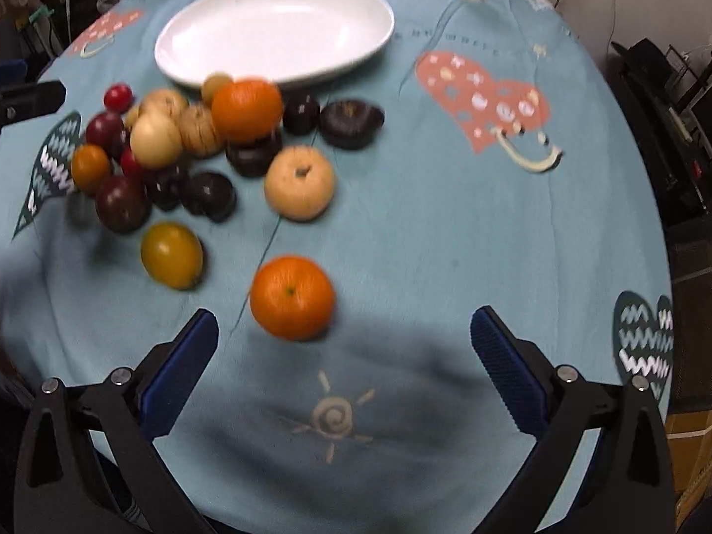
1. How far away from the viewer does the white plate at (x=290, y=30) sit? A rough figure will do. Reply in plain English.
From where the picture was taken, the white plate at (x=290, y=30) is about 28 cm away.
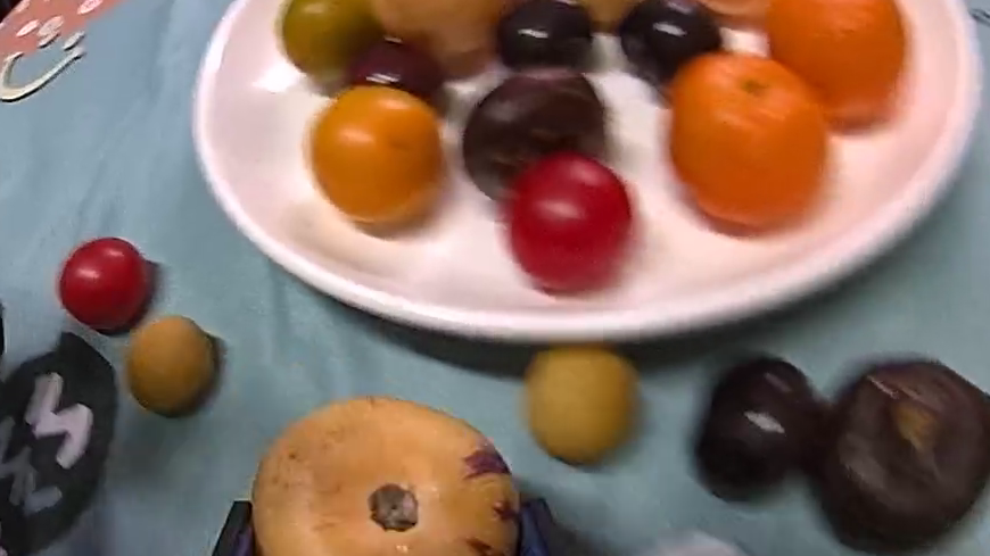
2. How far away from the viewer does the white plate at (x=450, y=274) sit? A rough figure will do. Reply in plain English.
From where the picture was taken, the white plate at (x=450, y=274) is about 18 cm away.
